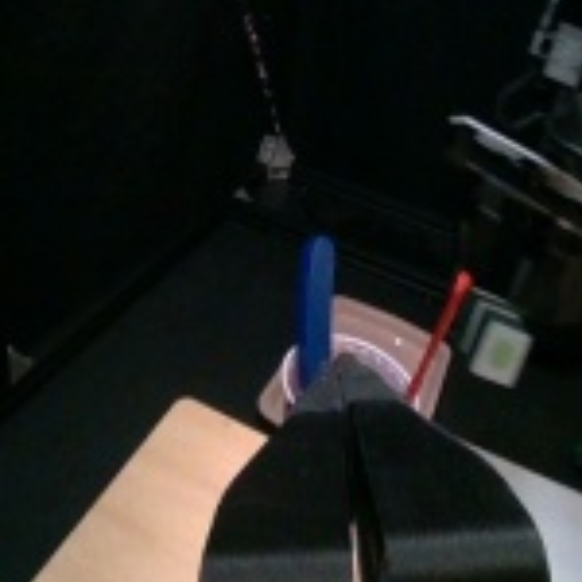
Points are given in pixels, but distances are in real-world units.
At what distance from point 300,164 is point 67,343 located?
1.518ft

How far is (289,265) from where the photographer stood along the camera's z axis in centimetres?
70.5

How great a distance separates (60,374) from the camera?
1.682 feet

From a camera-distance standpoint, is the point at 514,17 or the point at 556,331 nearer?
the point at 556,331

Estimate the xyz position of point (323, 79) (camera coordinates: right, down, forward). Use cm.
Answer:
(4.9, -23.2, 87.7)

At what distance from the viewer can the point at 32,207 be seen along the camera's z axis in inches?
18.82

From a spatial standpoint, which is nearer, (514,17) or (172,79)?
(172,79)

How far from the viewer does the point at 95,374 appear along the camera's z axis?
519mm

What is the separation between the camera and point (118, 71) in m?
0.541

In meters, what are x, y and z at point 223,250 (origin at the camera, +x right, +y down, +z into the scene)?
(-0.079, -0.036, 0.706)

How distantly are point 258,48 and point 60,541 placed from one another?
530 mm

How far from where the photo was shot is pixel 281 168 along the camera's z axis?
88.1cm

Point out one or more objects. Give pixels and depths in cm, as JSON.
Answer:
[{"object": "wooden box", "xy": [145, 572], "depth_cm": 27.0}]

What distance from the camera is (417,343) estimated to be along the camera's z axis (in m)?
0.601

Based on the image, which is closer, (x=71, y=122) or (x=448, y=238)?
(x=71, y=122)

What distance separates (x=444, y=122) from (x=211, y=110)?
1.079ft

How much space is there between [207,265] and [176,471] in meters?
0.376

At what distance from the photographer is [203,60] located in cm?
66.9
